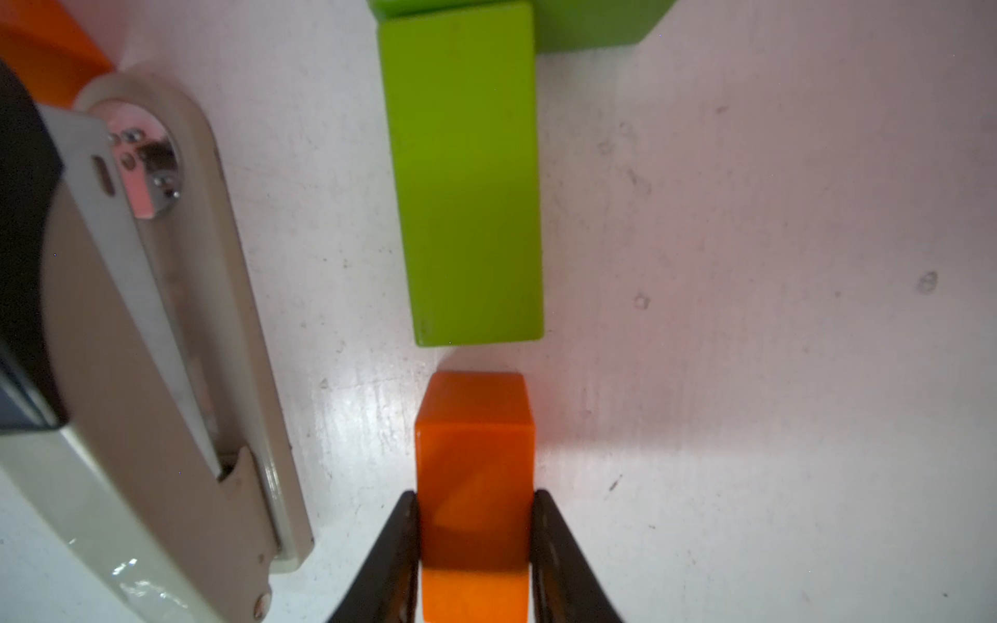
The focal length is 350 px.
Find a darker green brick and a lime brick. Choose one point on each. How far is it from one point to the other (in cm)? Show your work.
Darker green brick: at (588, 22), depth ≈ 7.6 cm
Lime brick: at (466, 179), depth ≈ 7.0 cm
Offset across the image ≈ 4.3 cm
Depth offset = 7.6 - 7.0 = 0.6 cm
Distance = √(offset across the image² + depth offset²) = √(4.3² + 0.6²) = 4.3 cm
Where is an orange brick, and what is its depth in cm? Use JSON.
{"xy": [475, 431], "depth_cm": 8.3}
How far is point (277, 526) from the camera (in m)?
0.119
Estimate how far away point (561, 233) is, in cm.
10.0
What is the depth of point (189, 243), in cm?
9.6
